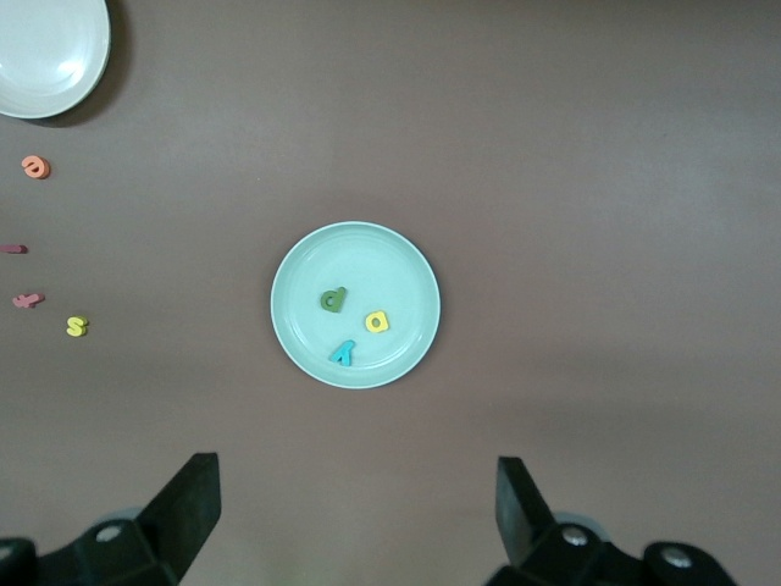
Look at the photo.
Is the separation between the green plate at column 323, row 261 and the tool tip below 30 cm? No.
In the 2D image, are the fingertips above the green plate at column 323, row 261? No.
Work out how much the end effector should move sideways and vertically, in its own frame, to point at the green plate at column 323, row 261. 6.8 cm left and 5.2 cm up.
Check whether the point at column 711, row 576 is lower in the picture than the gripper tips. Yes.
